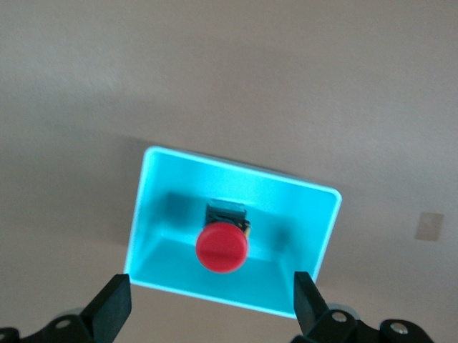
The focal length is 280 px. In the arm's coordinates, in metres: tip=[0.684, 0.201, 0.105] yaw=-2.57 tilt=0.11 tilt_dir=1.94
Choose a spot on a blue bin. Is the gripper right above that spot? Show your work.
Blue bin: at (291, 212)
Spot straight below the gripper: (217, 253)
Offset right in the picture ≈ 0.067 m
Offset up in the picture ≈ 0.004 m
Picture right, in the arm's axes = (cos(yaw), sin(yaw)) = (cos(-2.57), sin(-2.57)) = (-0.841, -0.541)
Picture up, in the arm's axes = (-sin(yaw), cos(yaw)) = (0.541, -0.841)
Move = offset right · picture right + offset up · picture up = 0.067 · (-0.841, -0.541) + 0.004 · (0.541, -0.841) = (-0.054, -0.040) m
Goal = tip + move = (0.684, 0.201) + (-0.054, -0.040) = (0.630, 0.161) m
Length of the move = √((-0.054)² + (-0.040)²) = 0.067 m
Lined up (within 0.02 m)? 0.067 ≥ 0.02, so no
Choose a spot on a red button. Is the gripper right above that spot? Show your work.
Red button: at (222, 246)
Spot straight below the gripper: (217, 253)
Offset right in the picture ≈ 0.003 m
Offset up in the picture ≈ 0.006 m
Picture right, in the arm's axes = (cos(yaw), sin(yaw)) = (cos(-2.57), sin(-2.57)) = (-0.841, -0.541)
Picture up, in the arm's axes = (-sin(yaw), cos(yaw)) = (0.541, -0.841)
Move = offset right · picture right + offset up · picture up = 0.003 · (-0.841, -0.541) + 0.006 · (0.541, -0.841) = (0.001, -0.007) m
Goal = tip + move = (0.684, 0.201) + (0.001, -0.007) = (0.685, 0.194) m
Length of the move = √(0.001² + (-0.007)²) = 0.007 m
Lined up (within 0.02 m)? 0.007 < 0.02, so yes
